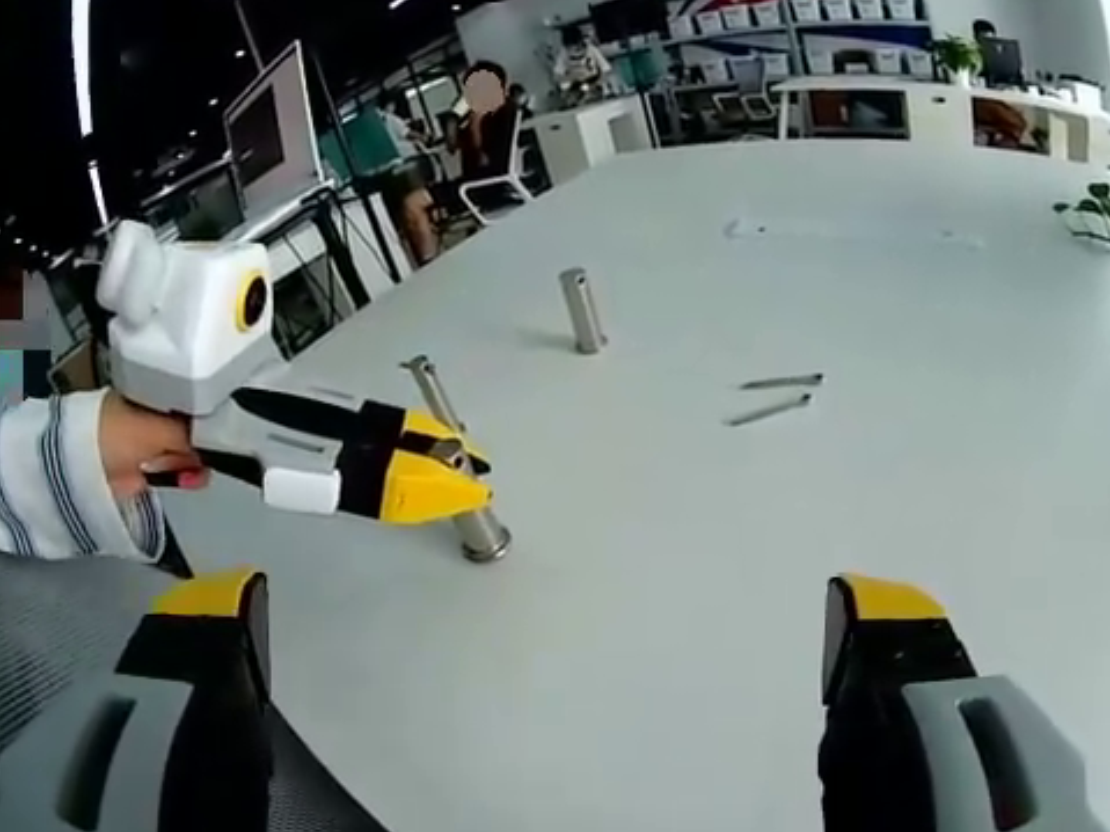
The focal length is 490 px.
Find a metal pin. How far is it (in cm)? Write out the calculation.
Position in the image: (575, 283)
Edges: (573, 268), (592, 350)
Span in pixels = sqrt((592 - 573)^2 + (350 - 268)^2) = 84 px
Actual span ≈ 6.5 cm
Distance = focal length * actual span / span in pixels = 490 * 6.5 / 84 = 37.9 cm
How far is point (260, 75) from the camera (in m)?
0.653
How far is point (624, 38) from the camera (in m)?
3.219
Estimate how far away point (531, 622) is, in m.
0.199
